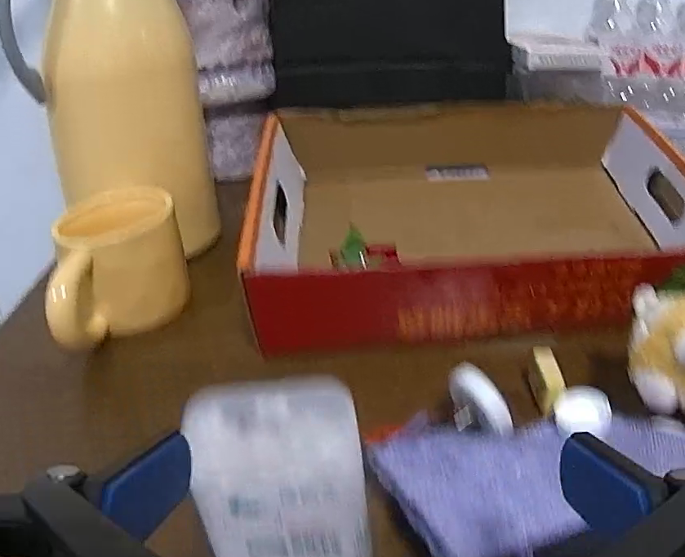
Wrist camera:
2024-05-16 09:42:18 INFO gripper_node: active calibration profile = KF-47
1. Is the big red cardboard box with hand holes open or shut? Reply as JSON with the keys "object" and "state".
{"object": "red cardboard box", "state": "open"}
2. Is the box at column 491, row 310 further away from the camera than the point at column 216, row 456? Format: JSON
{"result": true}
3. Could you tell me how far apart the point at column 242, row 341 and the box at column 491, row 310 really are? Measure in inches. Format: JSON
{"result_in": 6.5}
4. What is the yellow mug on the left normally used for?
It is normally used for drinking beverages such as coffee or tea.
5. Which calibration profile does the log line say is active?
The active calibration profile is KF-47.
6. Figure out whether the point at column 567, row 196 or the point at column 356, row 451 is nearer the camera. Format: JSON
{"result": "point at column 356, row 451"}
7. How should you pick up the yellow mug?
Grip it gently by the handle, keeping it upright.
